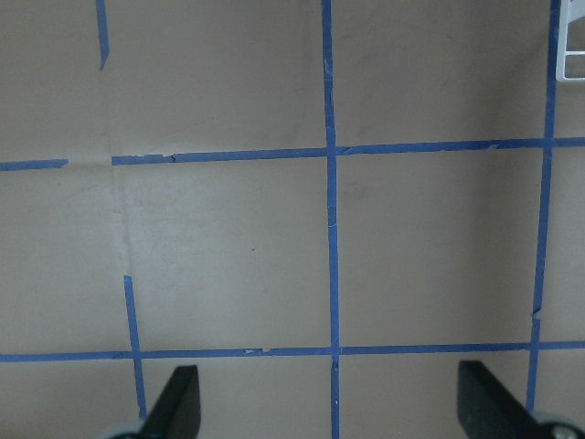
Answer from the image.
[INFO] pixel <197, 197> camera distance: 49.1 centimetres
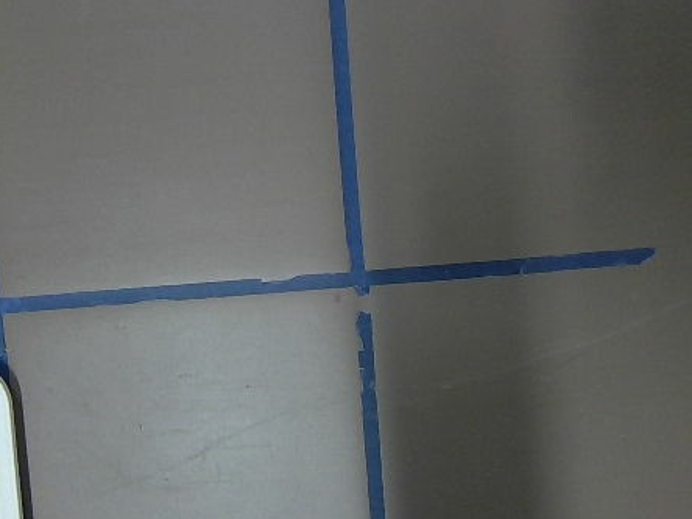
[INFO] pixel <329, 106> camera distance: 45.7 centimetres
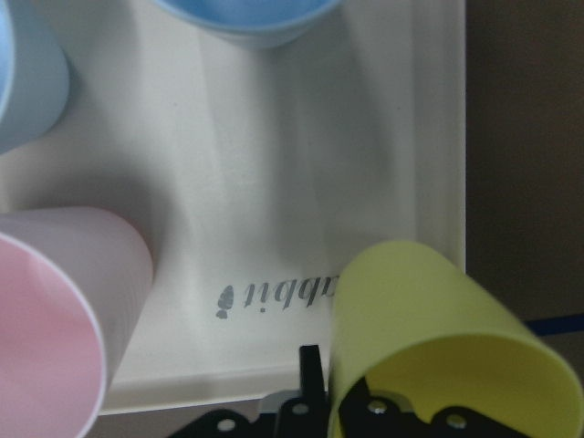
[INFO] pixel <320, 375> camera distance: 13.5 centimetres
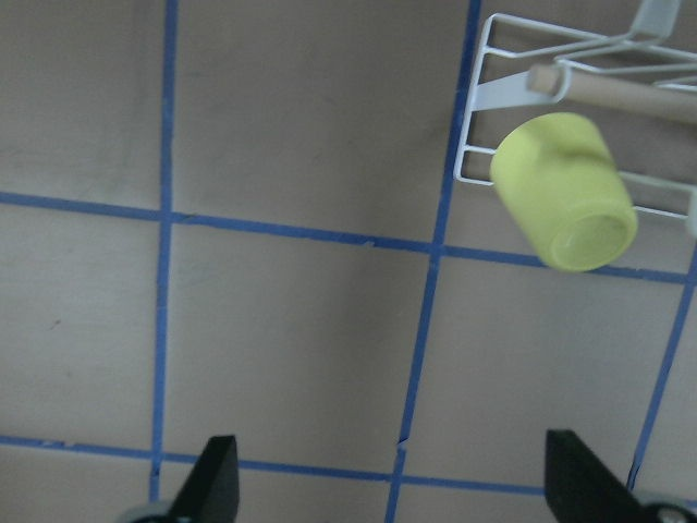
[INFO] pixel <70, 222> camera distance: 43.8 centimetres
